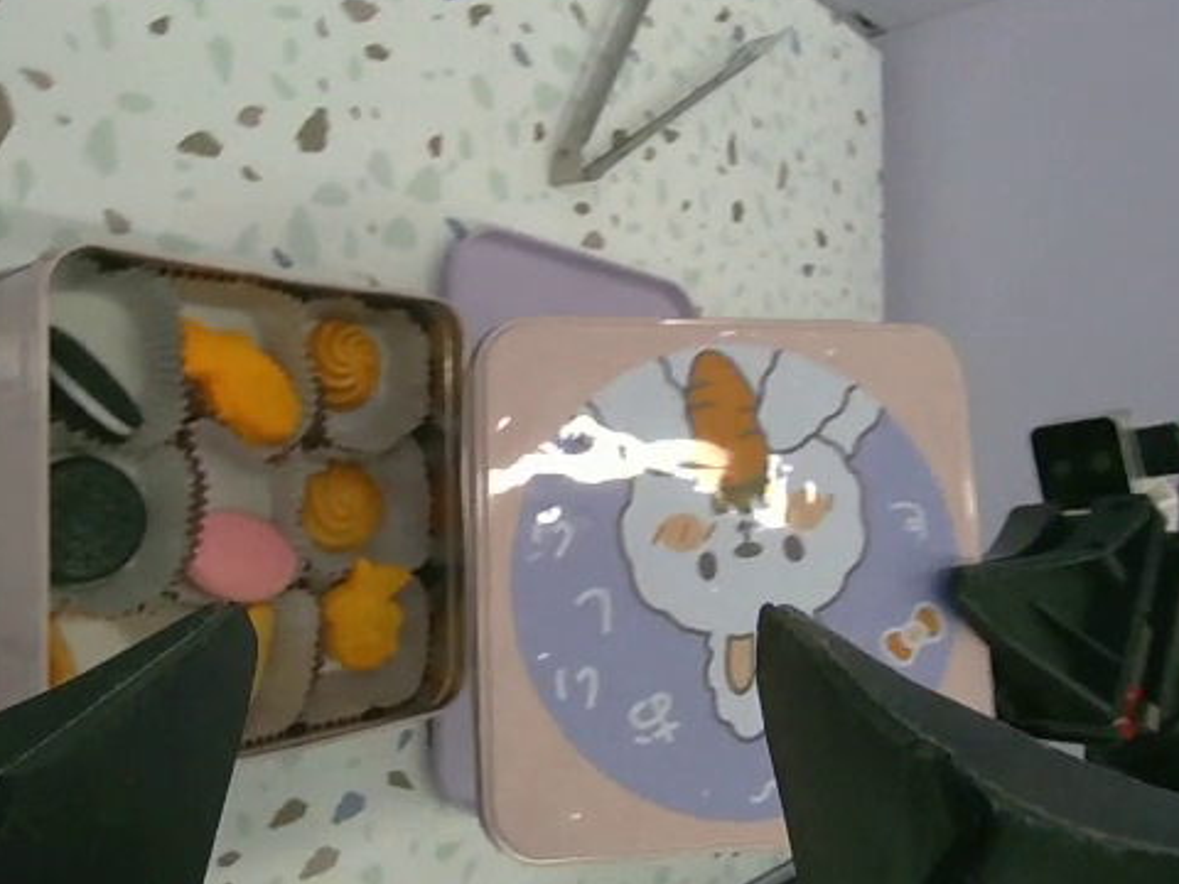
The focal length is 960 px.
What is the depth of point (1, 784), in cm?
7.9
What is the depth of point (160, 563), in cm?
34.9
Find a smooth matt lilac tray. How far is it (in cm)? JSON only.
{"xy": [502, 276], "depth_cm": 52.2}
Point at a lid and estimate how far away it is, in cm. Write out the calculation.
Location: (681, 472)
Endpoints: (719, 323), (739, 845)
Span in the image = sqrt((739 - 719)^2 + (845 - 323)^2) = 522 px
Physical span ≈ 17.5 cm
Distance = focal length * physical span / span in the image = 960 * 17.5 / 522 = 32.2 cm
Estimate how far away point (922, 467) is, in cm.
33.9
